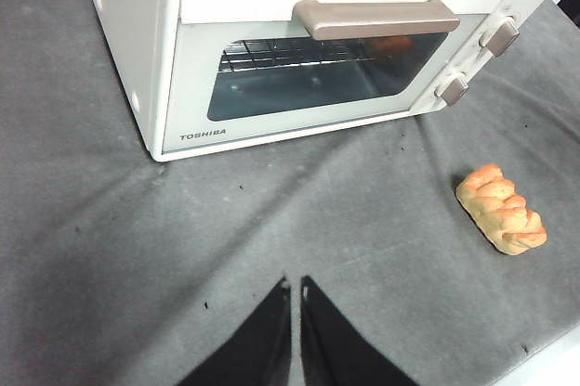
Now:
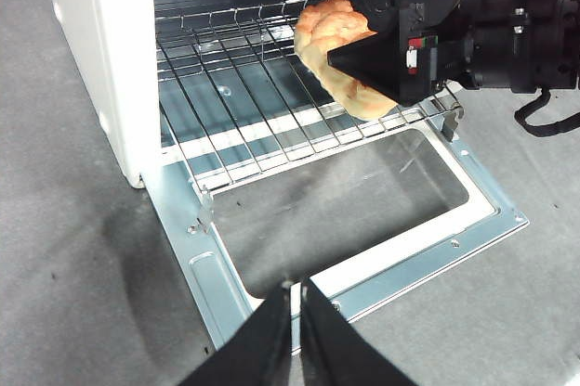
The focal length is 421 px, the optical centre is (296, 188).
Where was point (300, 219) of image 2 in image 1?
[294, 205]
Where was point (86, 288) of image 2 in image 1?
[105, 243]
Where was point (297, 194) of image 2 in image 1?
[293, 184]
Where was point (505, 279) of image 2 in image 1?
[466, 275]
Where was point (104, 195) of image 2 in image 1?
[124, 166]
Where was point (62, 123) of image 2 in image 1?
[91, 100]
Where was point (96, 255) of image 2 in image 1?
[115, 216]
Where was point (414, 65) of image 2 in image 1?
moved
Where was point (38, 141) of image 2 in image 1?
[69, 113]
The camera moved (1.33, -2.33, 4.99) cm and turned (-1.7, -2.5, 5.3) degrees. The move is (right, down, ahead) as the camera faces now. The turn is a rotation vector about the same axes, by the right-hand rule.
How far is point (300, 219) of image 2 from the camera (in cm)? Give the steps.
In image 1: (294, 205)
Lens distortion: small
Without the rotation = (294, 205) rotated by (1.7, 2.5, -5.3) degrees = (313, 192)
Parallax in y = 192 - 219 = -27 px
Pixels from centre = 192 - 188 = 4 px
Depth = (focal length * move down - pixels from centre * move ahead) / parallax = (421 * (-2.33) - 4 * 4.99) / (-27) = (-980.93 - 19.96) / (-27) = -1000.89 / (-27) = 37.1 cm
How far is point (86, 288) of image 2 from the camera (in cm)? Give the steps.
In image 1: (105, 243)
Lens distortion: small
Without the rotation = (105, 243) rotated by (1.7, 2.5, -5.3) degrees = (133, 246)
Parallax in x = 133 - 86 = 47 px
Pixels from centre = 133 - 296 = -163 px
Depth = (focal length * move right - pixels from centre * move ahead) / parallax = (421 * 1.33 - (-163) * 4.99) / 47 = (559.93 - (-813.37)) / 47 = 1373.3 / 47 = 29.2 cm
